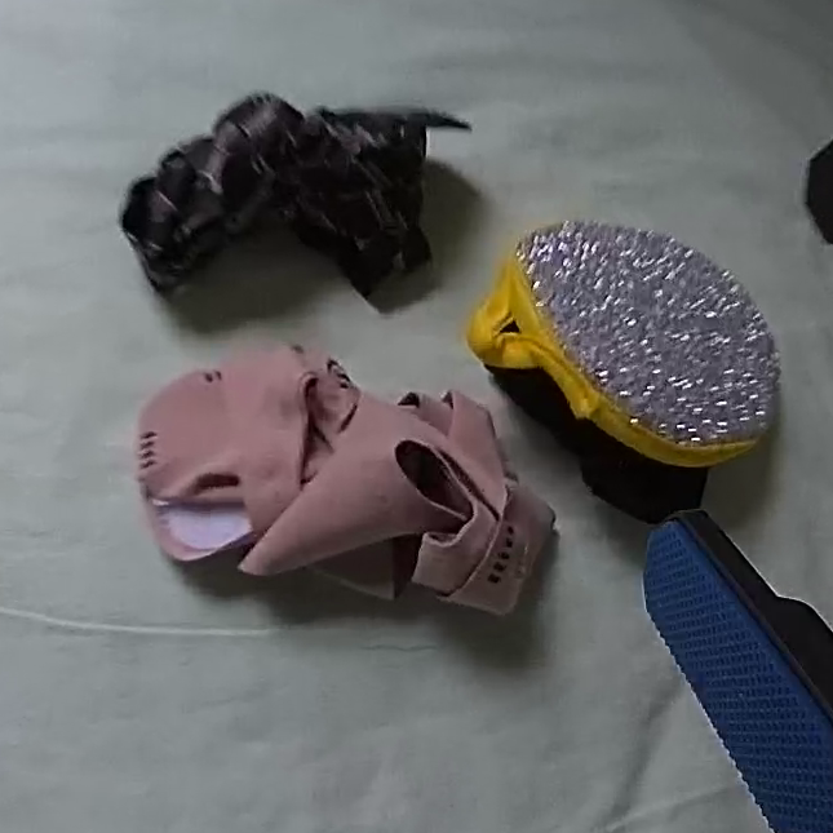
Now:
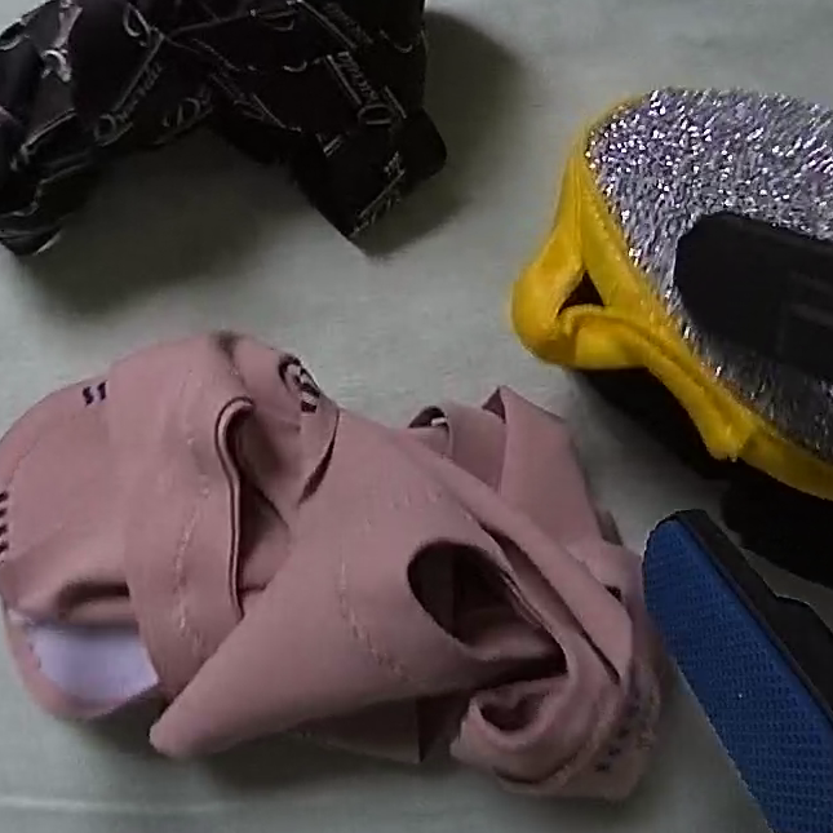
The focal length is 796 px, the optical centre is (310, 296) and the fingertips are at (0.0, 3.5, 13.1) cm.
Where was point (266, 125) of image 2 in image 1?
[325, 229]
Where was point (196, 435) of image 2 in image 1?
[284, 395]
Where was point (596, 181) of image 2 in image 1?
[521, 267]
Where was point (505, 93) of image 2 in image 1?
[472, 215]
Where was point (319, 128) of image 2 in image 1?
[356, 233]
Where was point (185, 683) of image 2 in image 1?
[264, 532]
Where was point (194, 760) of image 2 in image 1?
[264, 582]
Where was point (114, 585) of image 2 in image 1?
[228, 477]
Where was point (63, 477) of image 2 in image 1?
[194, 421]
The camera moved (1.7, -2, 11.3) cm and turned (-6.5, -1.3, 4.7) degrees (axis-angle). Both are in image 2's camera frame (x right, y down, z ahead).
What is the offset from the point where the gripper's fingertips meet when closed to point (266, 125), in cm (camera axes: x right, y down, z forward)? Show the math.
In image 1: (325, 229)
Lens distortion: small
Without the rotation = (325, 229) rotated by (6.5, 1.3, -4.7) degrees = (334, 135)
Shift in x = 334 − 266 = 68 px
Pixels from centre = 334 − 310 = 24 px
Depth = (focal length × move right − pixels from centre × move ahead) / shift = (796 × 1.7 − 24 × 11.3) / 68 = (1353.2 − 271.2) / 68 = 1082 / 68 = 15.9 cm
Right of the camera = (x − centre x) × depth / focal length = (266 − 310) × 15.9 / 796 = -0.9 cm
Down from the camera = (y − centre y) × depth / focal length = (125 − 296) × 15.9 / 796 = -3.4 cm
Offset = (right, down, depth) − fingertips = (-0.9, -3.4, 15.9) − (0.0, 3.5, 13.1) = (-0.9, -6.9, 2.8) cm
Between the fingers? no
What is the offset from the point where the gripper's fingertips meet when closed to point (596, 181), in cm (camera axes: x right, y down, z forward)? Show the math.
In image 1: (521, 267)
Lens distortion: too large to triangulate
Estimated depth ≈ 13.4 cm
Right of the camera ≈ 5.1 cm
Down from the camera ≈ -2.0 cm
Offset = (right, down, depth) − fingertips = (5.1, -2.0, 13.4) − (0.0, 3.5, 13.1) = (5.1, -5.5, 0.3) cm
Between the fingers? no
